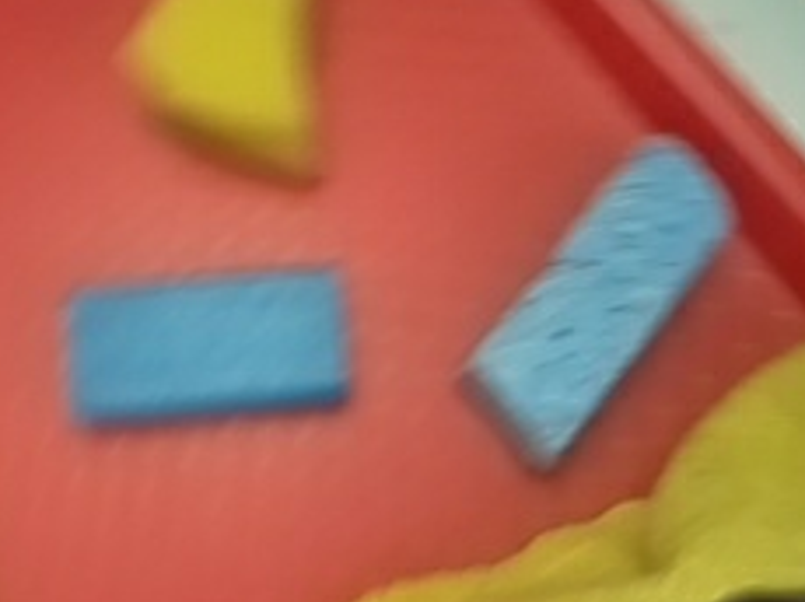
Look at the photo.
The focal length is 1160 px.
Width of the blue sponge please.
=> My estimate is 3.0 cm.
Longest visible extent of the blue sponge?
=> Around 7.7 cm, longest side.
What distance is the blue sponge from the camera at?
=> Maybe 26.4 cm.
